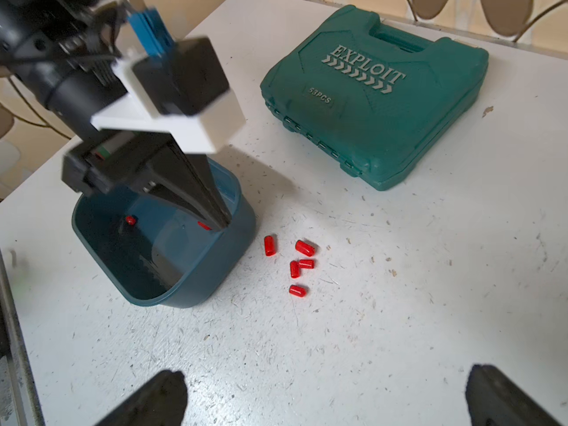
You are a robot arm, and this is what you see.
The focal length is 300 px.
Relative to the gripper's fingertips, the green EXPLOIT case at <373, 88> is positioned 6.1 cm right, 6.2 cm up and 31.7 cm forward.
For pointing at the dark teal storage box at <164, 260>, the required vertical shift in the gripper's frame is down.
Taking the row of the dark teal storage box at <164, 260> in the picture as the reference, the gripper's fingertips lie below it.
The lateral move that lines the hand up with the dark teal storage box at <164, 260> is 20.9 cm left.
